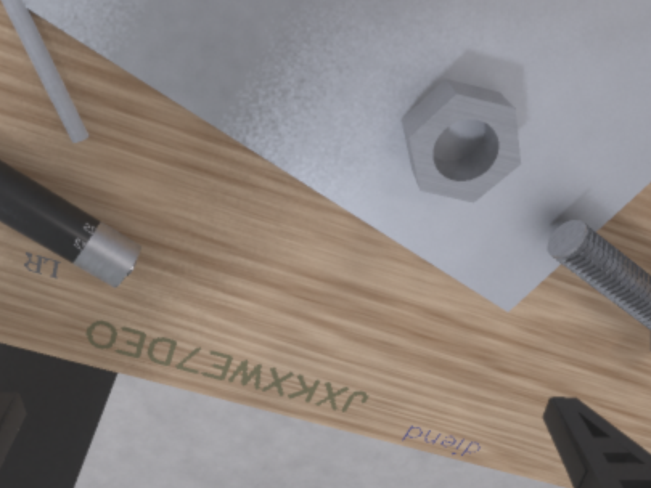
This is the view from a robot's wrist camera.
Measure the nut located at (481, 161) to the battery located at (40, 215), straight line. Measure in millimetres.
Estimated: 147 mm.
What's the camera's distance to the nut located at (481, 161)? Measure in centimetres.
It's roughly 19.7 cm from the lens.
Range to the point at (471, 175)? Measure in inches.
The camera is 7.6 in from the point at (471, 175).
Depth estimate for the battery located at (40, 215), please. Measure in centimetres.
About 19.6 cm.
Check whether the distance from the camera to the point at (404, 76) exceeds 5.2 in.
Yep
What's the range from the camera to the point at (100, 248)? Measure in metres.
0.204 m or so.
